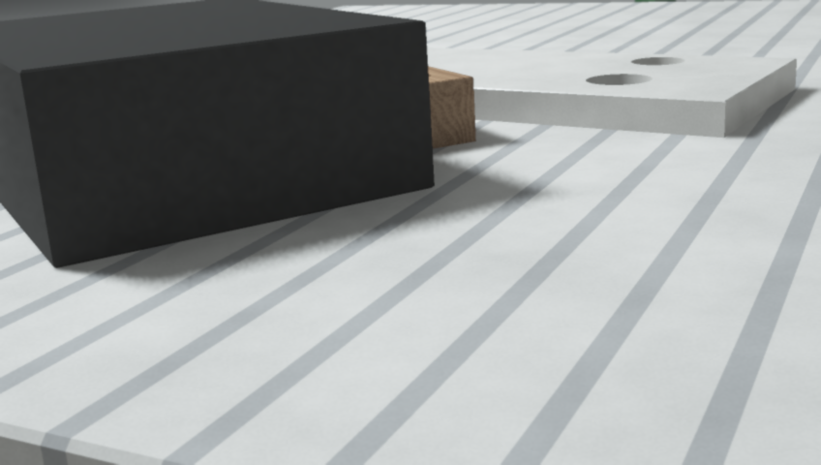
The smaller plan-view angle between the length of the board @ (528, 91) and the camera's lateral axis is 33 deg.
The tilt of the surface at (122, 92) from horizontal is 90 deg.
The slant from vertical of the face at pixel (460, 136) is 0 deg.
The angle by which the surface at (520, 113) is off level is 90 deg.
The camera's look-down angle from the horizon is 18 deg.
